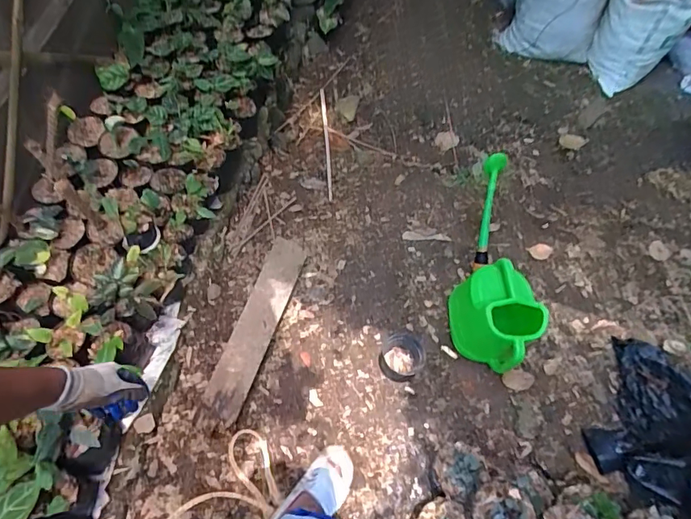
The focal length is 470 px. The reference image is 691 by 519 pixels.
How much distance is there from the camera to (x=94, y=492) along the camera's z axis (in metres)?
1.118

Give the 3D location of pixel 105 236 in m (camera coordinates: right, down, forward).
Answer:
(-0.758, -0.071, 1.385)

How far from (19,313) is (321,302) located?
35.31 inches

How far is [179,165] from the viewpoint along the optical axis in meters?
1.520

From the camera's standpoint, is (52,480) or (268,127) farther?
(268,127)

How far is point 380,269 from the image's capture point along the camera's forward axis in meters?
1.530

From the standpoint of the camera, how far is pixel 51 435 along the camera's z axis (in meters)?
0.975

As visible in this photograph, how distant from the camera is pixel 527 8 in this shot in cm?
192.2

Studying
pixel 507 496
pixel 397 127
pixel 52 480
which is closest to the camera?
pixel 52 480

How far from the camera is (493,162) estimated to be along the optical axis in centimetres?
140.1

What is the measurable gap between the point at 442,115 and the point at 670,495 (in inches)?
54.41

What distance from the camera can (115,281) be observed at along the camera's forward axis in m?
1.284

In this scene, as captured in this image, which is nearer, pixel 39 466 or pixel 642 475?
pixel 39 466

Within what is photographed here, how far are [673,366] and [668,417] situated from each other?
147 mm

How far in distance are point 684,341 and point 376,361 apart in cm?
86.9

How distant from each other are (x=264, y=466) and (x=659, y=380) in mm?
1084

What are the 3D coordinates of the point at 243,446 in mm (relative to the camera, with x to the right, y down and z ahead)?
(-286, 518, 1250)

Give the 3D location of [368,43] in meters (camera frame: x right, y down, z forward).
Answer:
(0.078, -0.924, 2.100)

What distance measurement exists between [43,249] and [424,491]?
4.149ft

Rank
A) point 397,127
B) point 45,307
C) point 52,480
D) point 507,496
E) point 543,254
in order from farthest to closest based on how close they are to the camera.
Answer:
point 397,127
point 543,254
point 45,307
point 507,496
point 52,480

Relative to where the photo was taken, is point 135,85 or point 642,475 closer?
point 642,475

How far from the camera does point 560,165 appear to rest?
1.901m

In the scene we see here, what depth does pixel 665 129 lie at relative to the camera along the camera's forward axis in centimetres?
193.1
